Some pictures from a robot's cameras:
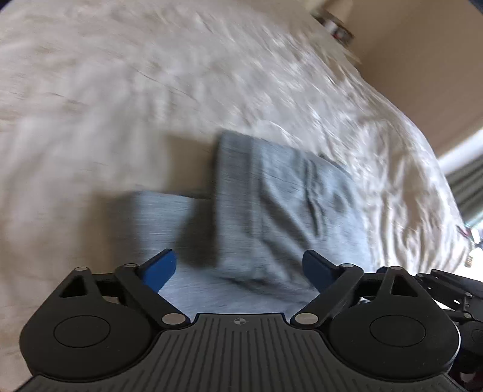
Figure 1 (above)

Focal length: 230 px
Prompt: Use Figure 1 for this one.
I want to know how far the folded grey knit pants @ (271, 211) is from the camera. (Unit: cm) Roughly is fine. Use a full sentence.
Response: The folded grey knit pants @ (271, 211) sit 23 cm from the camera.

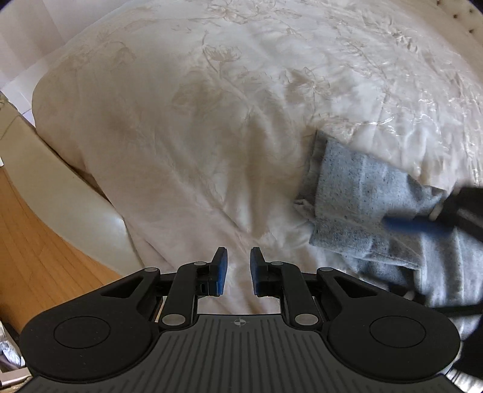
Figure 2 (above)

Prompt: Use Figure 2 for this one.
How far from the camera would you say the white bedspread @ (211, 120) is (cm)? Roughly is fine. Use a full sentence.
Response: Along the camera's viewing axis, the white bedspread @ (211, 120) is 23 cm out.

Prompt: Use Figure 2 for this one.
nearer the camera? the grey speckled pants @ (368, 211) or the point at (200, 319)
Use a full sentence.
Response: Of the point at (200, 319) and the grey speckled pants @ (368, 211), the one nearer the lens is the point at (200, 319).

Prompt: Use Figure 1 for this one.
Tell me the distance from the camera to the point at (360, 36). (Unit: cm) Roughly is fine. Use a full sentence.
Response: From the lens, the point at (360, 36) is about 153 cm away.

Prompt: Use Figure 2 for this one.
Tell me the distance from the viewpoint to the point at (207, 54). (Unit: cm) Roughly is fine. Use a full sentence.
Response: The photo places the point at (207, 54) at a depth of 26 cm.

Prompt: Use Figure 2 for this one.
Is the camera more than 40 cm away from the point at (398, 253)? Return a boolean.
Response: False

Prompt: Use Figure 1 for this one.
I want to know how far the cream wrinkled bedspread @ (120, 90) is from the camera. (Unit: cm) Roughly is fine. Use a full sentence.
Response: Relative to the camera, the cream wrinkled bedspread @ (120, 90) sits at a depth of 24 cm.

